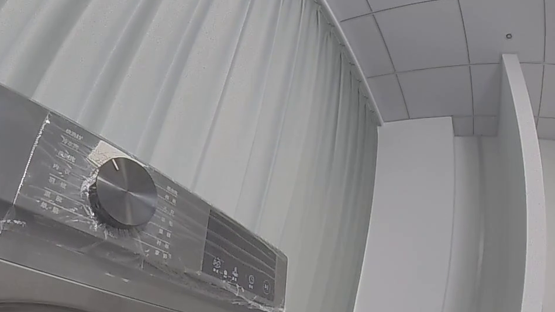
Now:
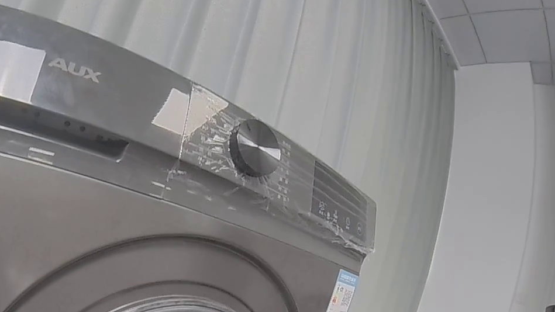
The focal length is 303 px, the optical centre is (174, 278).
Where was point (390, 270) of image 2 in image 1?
out of view
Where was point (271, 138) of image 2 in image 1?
[148, 183]
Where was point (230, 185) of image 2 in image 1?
[87, 239]
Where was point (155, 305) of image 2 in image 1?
out of view
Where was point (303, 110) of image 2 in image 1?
[224, 159]
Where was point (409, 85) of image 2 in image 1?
[333, 139]
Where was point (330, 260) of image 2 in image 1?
out of view
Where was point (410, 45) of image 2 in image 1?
[335, 102]
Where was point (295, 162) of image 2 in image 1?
[182, 211]
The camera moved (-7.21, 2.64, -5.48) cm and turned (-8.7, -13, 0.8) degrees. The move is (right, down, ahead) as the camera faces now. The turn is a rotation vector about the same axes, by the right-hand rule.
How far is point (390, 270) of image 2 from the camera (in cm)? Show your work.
Same point in image 1: out of view, so can't triangulate
Depth by eye: about 162.5 cm
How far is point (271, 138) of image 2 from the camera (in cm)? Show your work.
Same point in image 1: (148, 183)
Lens distortion: too large to triangulate
Depth by eye: about 29.8 cm
